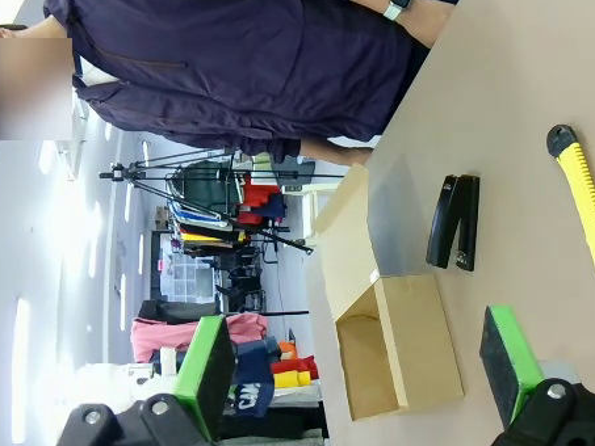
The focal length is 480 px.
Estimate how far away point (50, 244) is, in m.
3.636
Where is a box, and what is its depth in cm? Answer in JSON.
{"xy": [396, 348], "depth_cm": 58.7}
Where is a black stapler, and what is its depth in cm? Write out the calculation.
Pixel: (457, 210)
Endpoints: (434, 219), (476, 223)
Apparent span = sqrt((476 - 434)^2 + (223 - 219)^2) = 42 px
True span: about 5.3 cm
Distance = focal length * true span / apparent span = 480 * 5.3 / 42 = 60.6 cm
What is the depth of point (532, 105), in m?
0.471
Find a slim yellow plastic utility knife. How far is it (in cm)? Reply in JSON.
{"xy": [562, 142], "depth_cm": 41.2}
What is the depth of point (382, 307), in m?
0.624
